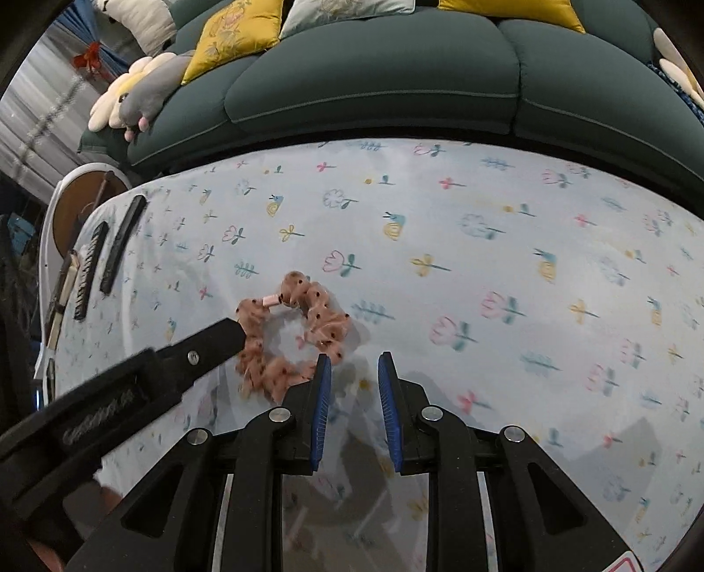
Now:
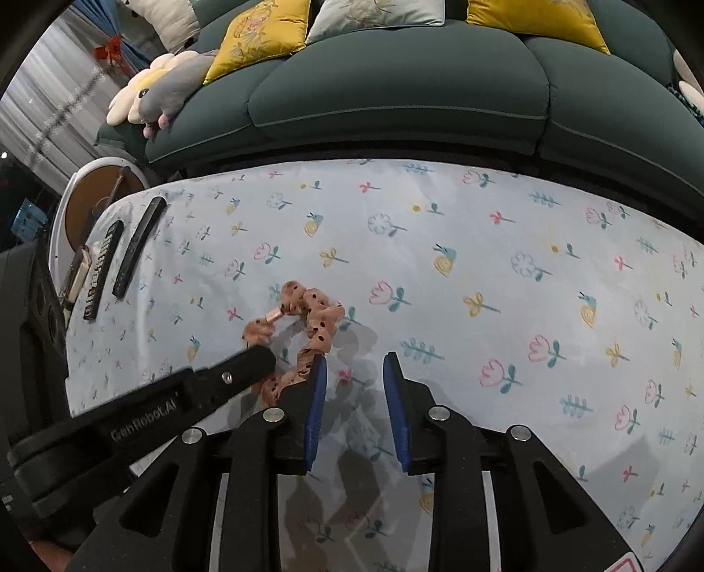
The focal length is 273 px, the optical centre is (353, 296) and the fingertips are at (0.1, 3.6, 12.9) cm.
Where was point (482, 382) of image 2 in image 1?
[433, 340]
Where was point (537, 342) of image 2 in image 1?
[492, 299]
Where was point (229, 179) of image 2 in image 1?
[202, 172]
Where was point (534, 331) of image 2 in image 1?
[487, 288]
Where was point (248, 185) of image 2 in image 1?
[218, 175]
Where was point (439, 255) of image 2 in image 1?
[388, 222]
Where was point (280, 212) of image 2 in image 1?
[245, 197]
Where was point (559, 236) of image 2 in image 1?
[512, 197]
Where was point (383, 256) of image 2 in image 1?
[336, 227]
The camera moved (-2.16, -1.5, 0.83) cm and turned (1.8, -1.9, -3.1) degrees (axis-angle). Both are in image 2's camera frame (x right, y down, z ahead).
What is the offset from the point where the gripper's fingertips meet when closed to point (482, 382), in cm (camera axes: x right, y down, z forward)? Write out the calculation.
Match in image 1: (433, 340)
Lens distortion: too large to triangulate
Depth by eye ≈ 12.4 cm
Right of the camera ≈ 6.6 cm
Down from the camera ≈ 4.4 cm
From the fingertips = (right, down, depth) − fingertips = (6.6, 4.4, 12.4) − (0.1, 3.6, 12.9) = (6.5, 0.8, -0.5) cm
Is that point where the fingertips would close? no
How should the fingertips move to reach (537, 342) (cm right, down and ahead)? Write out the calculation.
Match in image 1: (492, 299)
Lens distortion: too large to triangulate
Depth by eye ≈ 12.1 cm
Right of the camera ≈ 9.9 cm
Down from the camera ≈ 2.5 cm
From the fingertips = (right, down, depth) − fingertips = (9.9, 2.5, 12.1) − (0.1, 3.6, 12.9) = (9.8, -1.1, -0.8) cm
Is that point where the fingertips would close? no
